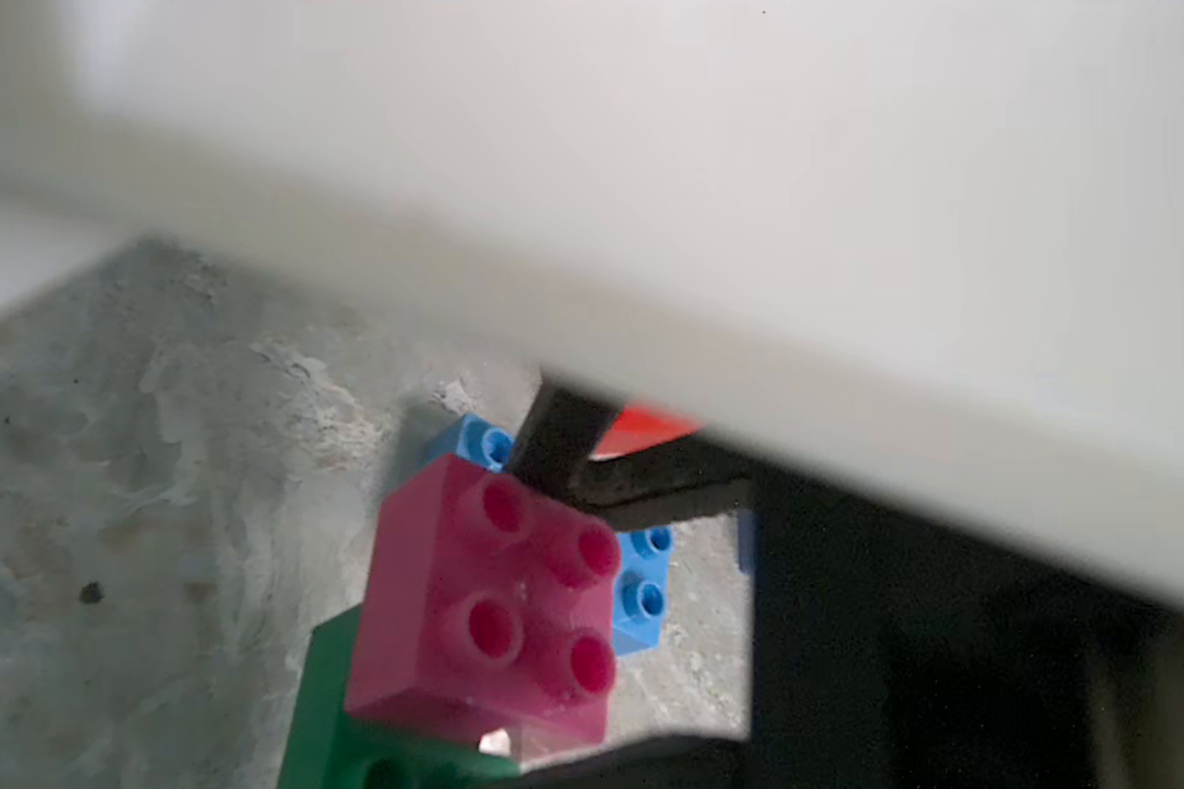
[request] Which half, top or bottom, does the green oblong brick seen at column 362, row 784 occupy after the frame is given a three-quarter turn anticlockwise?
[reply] Top.
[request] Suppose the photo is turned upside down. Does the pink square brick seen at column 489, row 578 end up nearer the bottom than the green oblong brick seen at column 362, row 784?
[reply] Yes.
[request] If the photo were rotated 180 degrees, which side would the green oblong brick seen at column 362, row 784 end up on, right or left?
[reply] Right.
